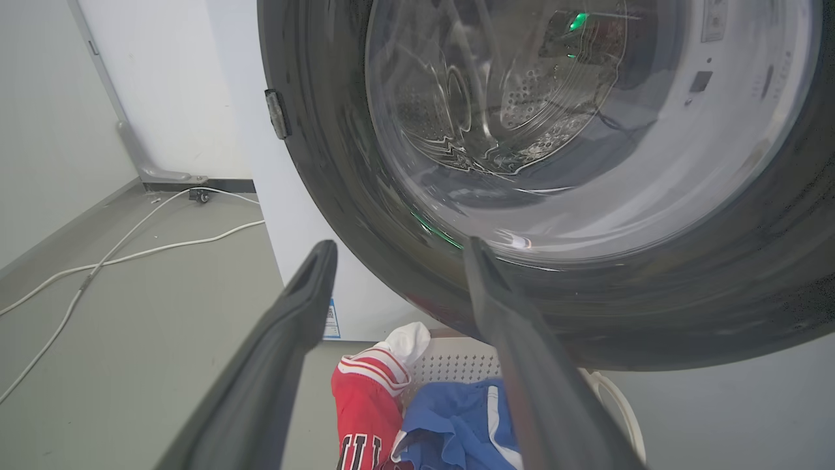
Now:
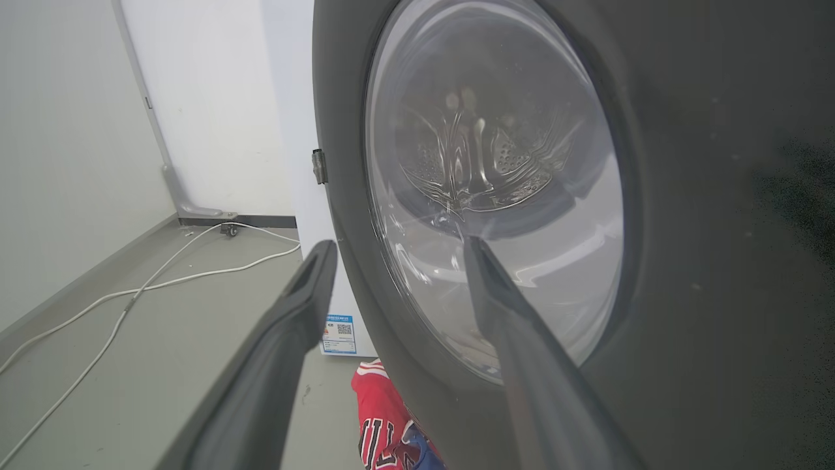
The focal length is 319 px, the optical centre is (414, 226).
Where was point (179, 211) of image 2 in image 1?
[141, 175]
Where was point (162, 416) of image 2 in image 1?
[119, 411]
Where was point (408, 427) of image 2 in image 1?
[399, 440]
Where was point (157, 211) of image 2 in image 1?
[116, 175]
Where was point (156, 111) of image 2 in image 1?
[104, 58]
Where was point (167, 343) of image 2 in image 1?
[127, 326]
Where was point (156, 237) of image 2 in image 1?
[117, 204]
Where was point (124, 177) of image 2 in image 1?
[71, 137]
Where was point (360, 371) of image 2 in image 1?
[341, 367]
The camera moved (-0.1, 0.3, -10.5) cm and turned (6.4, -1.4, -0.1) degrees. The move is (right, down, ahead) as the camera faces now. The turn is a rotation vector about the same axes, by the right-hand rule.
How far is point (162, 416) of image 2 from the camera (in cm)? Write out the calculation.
In image 1: (119, 411)
Lens distortion: too large to triangulate
Estimated depth: about 58.2 cm
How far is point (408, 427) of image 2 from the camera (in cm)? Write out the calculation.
In image 1: (399, 440)
Lens distortion: small
Corrected for the turn = (399, 440) rotated by (-6.4, 1.4, 0.1) degrees = (405, 496)
Disparity in y = 496 - 427 = 69 px
Pixels from centre = 496 - 226 = 270 px
Depth = (focal length * move down - pixels from centre * move ahead) / disparity = (319 * 0.3 - 270 * (-10.5)) / 69 = (95.7 - (-2835)) / 69 = 2930.7 / 69 = 42.5 cm
